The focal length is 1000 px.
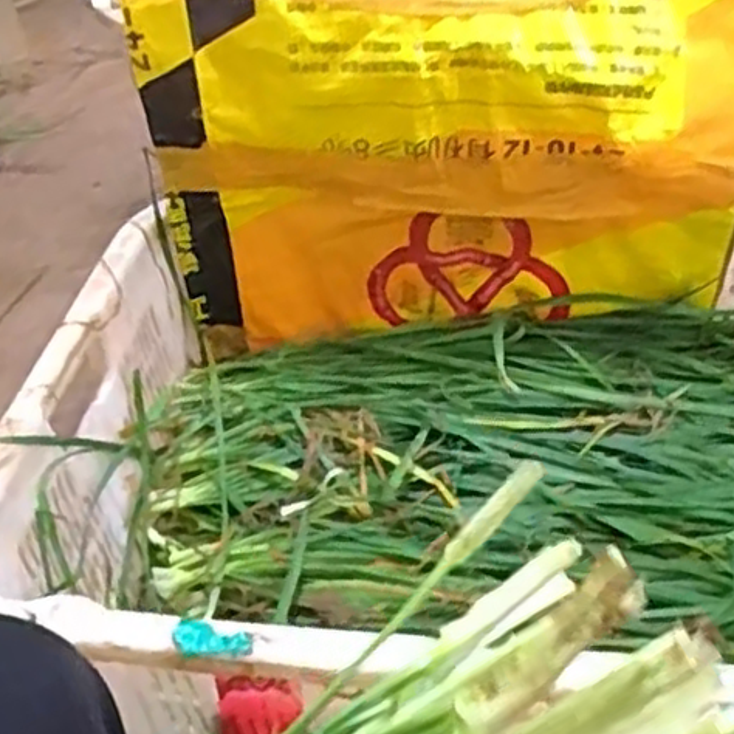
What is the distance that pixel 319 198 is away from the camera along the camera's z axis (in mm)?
878

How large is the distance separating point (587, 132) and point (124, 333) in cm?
42.7

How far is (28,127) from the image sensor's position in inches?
77.85

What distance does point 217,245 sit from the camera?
93.5 cm

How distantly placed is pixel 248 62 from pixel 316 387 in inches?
11.83

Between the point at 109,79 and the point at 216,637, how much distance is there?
1764mm

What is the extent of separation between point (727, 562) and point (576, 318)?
0.275m

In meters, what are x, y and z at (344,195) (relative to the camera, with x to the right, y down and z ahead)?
(-0.019, -0.150, 0.873)

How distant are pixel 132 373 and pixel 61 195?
100.2 centimetres

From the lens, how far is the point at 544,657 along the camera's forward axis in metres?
0.253

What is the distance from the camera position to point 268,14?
0.771 metres

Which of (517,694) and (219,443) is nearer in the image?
(517,694)

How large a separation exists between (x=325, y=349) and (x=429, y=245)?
14.2 centimetres

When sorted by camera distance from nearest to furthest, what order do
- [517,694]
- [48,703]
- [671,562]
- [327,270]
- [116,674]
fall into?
[517,694], [48,703], [116,674], [671,562], [327,270]

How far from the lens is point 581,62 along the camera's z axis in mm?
778

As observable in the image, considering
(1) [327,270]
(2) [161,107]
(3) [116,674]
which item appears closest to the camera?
(3) [116,674]

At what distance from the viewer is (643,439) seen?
844 mm

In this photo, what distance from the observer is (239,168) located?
0.861 meters

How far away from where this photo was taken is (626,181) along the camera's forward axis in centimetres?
81.9

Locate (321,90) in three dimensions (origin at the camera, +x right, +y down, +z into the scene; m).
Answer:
(-0.036, -0.221, 0.799)

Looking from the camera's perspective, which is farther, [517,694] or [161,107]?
[161,107]

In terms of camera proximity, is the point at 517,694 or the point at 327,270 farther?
the point at 327,270

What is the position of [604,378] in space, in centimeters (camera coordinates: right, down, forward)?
(21.7, 1.1, 90.3)
